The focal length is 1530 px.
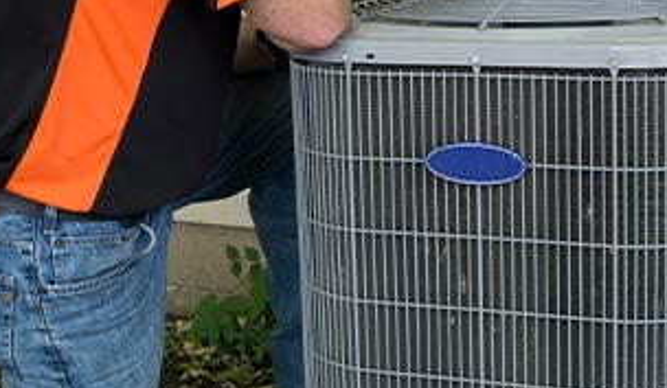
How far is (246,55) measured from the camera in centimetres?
306

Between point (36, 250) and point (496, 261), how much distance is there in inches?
30.4

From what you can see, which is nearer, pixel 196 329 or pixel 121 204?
pixel 121 204

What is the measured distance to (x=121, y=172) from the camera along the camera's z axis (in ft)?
8.46

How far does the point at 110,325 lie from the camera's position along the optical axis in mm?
2660

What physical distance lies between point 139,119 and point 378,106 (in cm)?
40

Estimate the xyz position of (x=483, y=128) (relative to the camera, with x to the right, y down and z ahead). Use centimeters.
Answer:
(25, -11, 249)

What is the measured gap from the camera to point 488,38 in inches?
98.0

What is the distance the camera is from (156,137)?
260 centimetres

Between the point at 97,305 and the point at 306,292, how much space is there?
0.39m

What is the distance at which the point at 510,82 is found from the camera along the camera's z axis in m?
2.45

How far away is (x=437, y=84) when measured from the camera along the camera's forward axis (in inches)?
98.5

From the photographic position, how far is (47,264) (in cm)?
257

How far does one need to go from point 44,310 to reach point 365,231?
0.56 metres

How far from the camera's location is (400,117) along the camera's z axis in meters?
2.55

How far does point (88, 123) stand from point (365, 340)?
62 centimetres

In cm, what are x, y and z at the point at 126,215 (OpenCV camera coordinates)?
(-35, 4, 262)

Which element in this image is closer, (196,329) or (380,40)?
(380,40)

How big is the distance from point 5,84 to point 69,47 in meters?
0.13

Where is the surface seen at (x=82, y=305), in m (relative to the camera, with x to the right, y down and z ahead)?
(-0.43, 0.19, 2.62)
